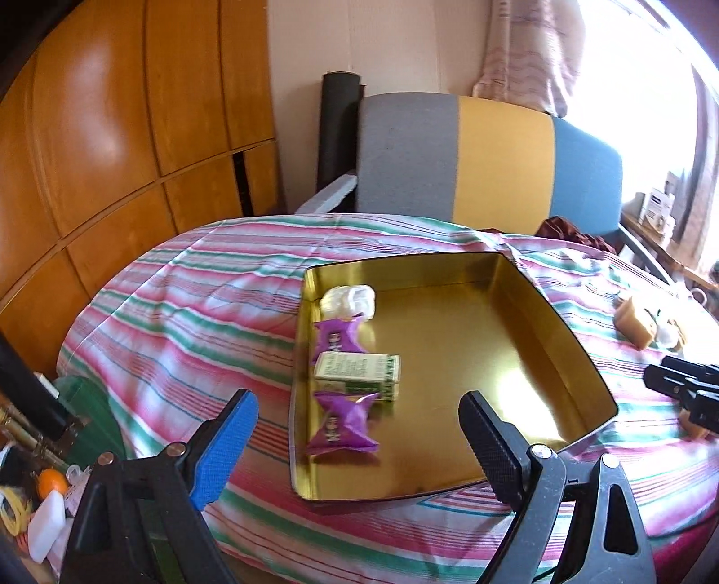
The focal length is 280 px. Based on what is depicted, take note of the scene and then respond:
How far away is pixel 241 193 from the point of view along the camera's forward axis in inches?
41.71

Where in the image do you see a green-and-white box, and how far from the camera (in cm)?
(357, 372), 23.5 cm

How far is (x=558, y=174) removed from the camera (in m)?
0.725

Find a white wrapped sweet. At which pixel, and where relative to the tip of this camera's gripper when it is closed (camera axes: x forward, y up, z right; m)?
(348,300), offset (0.181, 0.050, -0.009)

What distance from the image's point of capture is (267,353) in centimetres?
30.6

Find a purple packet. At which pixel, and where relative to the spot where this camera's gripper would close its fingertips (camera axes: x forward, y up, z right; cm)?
(336,337), offset (14.6, 1.1, -2.1)

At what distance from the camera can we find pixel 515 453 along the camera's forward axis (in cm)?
6.6

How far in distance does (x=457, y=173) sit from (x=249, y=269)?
2.659 feet

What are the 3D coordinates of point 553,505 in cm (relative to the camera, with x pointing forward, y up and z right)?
(4.3, -4.8, 4.9)

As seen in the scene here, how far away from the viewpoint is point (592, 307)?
0.332m

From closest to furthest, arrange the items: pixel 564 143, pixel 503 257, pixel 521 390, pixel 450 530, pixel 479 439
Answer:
pixel 479 439 → pixel 450 530 → pixel 521 390 → pixel 503 257 → pixel 564 143

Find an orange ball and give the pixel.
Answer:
(51, 481)

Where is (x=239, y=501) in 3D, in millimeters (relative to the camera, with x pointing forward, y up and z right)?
(175, -155, -98)

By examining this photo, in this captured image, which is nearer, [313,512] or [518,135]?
[313,512]

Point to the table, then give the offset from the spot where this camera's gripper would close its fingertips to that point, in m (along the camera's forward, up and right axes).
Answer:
(180, 323), offset (0.210, 0.022, -0.255)

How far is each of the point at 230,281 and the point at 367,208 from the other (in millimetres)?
750

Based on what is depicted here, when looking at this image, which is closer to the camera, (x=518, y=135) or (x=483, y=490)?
(x=483, y=490)

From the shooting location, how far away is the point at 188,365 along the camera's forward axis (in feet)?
0.957

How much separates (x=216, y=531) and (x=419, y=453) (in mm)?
190

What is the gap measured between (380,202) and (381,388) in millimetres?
922

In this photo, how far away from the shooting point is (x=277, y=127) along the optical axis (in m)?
1.151

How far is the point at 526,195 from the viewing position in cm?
80.9

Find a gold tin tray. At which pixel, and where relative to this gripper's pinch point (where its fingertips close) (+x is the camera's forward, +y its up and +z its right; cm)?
(562, 360), offset (11.2, -1.6, 22.8)
